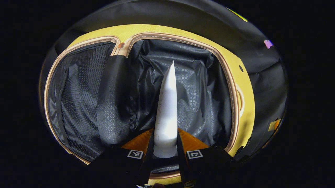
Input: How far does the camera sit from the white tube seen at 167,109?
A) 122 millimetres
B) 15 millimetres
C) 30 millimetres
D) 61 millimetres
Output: A
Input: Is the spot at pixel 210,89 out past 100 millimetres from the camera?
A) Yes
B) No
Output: A
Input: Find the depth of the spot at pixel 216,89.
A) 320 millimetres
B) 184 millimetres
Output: B
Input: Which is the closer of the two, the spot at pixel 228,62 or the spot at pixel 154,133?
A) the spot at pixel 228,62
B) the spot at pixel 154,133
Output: B
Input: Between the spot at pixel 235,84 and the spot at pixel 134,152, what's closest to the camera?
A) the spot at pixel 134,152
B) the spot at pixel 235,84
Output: A
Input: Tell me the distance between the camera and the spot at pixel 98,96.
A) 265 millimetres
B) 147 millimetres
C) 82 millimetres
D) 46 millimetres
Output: C
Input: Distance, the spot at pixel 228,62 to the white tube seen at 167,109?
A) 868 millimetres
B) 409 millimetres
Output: B
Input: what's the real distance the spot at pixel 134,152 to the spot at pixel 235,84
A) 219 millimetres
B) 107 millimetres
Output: A
